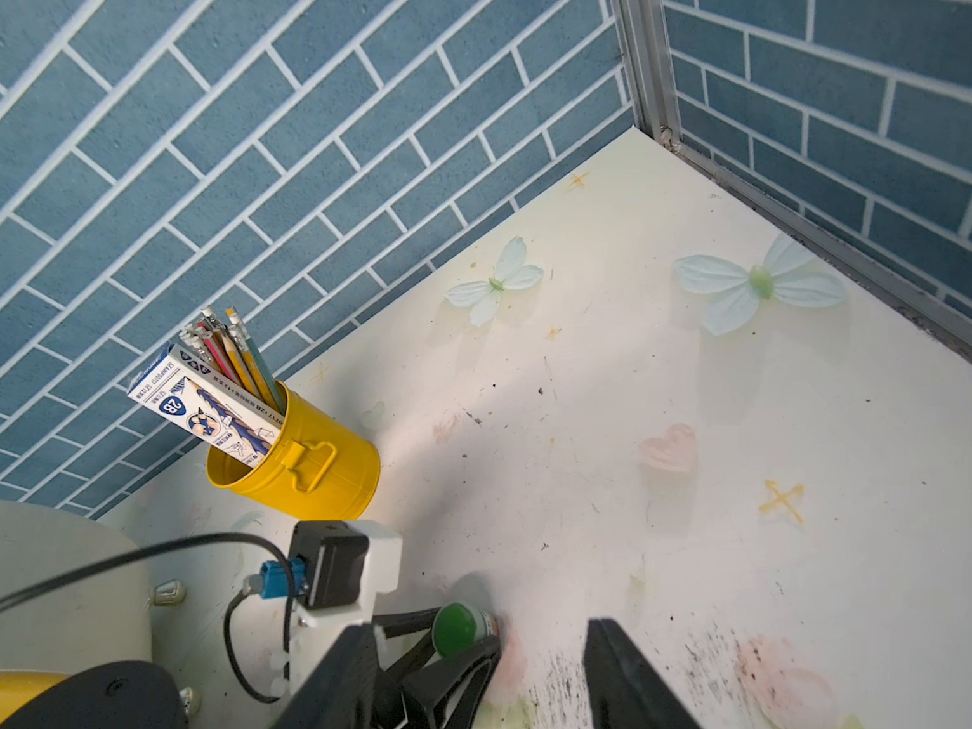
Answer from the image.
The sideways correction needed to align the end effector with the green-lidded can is 0.4 cm left.
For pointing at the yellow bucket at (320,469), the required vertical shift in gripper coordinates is down.
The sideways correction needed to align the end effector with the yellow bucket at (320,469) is 12.8 cm left.
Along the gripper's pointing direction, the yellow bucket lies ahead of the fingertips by 23.6 cm.
